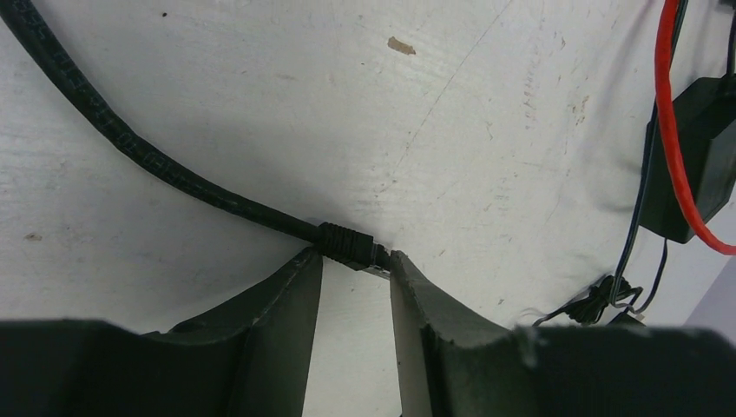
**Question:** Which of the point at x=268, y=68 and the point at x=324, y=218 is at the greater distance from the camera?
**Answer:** The point at x=324, y=218

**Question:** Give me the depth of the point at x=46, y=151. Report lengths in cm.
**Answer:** 9.3cm

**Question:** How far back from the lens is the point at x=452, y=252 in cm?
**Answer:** 19.8cm

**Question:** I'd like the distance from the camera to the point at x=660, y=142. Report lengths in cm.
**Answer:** 24.5cm

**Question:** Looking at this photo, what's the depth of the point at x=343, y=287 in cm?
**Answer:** 16.8cm

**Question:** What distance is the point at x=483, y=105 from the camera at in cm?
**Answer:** 16.3cm

